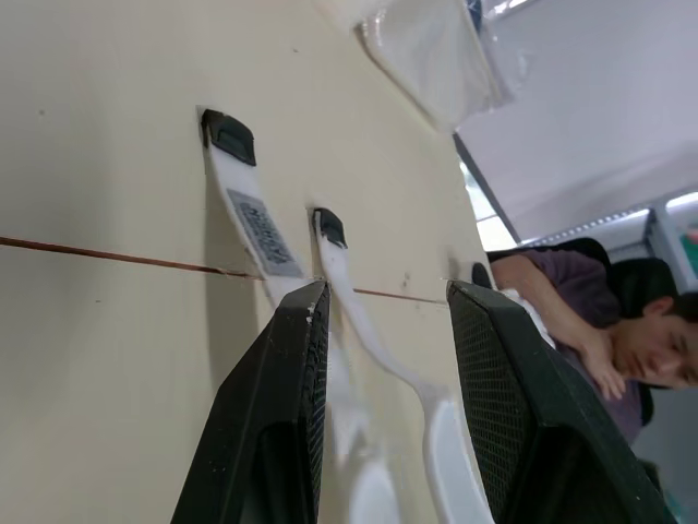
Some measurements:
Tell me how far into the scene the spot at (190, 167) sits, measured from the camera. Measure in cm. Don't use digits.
sixteen centimetres
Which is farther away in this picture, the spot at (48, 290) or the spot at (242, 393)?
the spot at (48, 290)
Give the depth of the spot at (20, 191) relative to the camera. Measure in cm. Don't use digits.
ten centimetres
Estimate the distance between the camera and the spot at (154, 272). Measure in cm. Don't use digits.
thirteen centimetres
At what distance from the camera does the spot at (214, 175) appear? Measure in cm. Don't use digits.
seventeen centimetres
